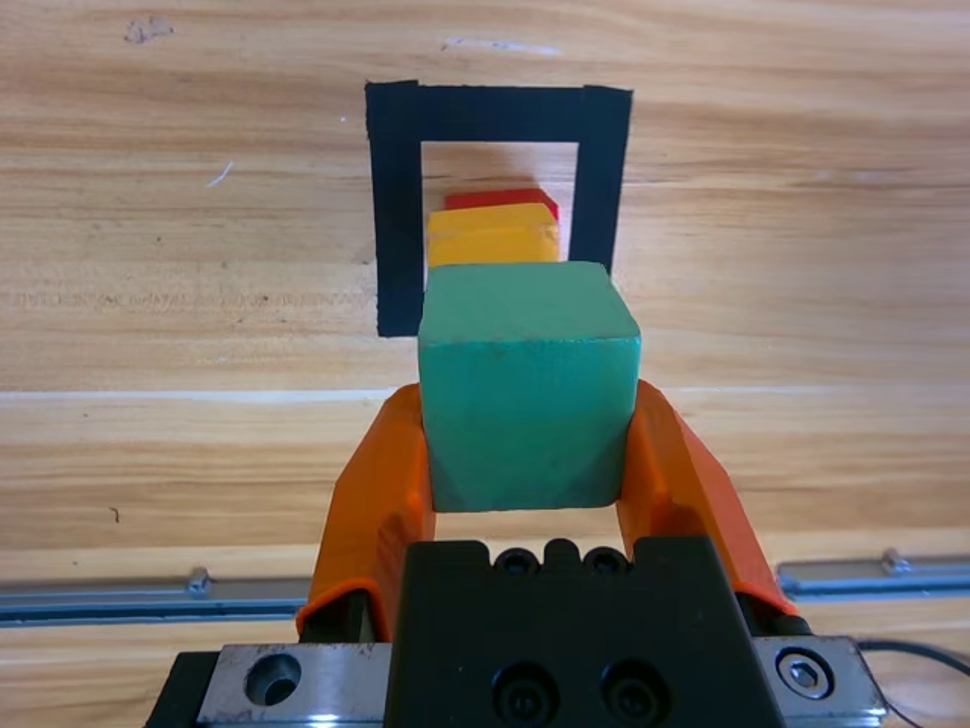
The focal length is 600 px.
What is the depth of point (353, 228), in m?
0.246
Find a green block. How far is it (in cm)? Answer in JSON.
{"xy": [526, 345], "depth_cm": 10.2}
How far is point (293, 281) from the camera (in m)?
0.254
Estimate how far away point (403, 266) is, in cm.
25.4
